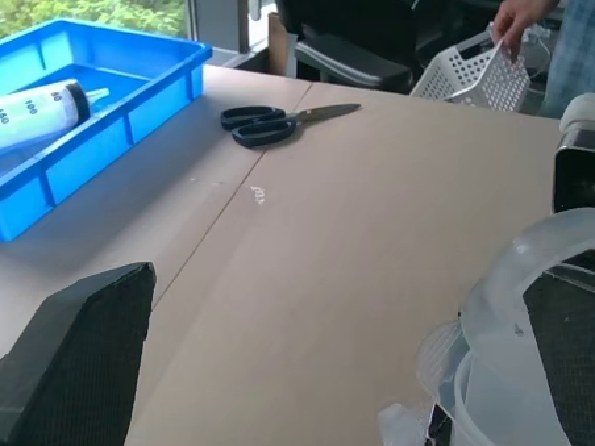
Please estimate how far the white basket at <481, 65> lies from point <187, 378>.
78.4 cm
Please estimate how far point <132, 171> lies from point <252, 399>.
28.6 cm
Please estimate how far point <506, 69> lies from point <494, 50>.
3.7 cm
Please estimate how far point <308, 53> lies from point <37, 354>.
87.5 cm
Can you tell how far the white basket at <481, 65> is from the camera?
90.1 cm
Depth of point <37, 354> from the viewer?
6.4 cm
